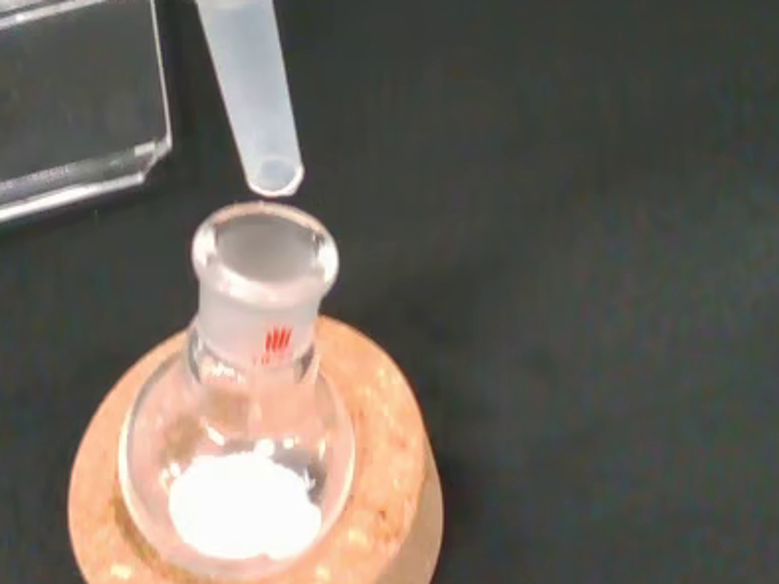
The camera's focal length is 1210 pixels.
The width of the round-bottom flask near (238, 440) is 40 mm.
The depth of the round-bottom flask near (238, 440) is 238 mm.
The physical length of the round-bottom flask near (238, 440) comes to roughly 76 mm.
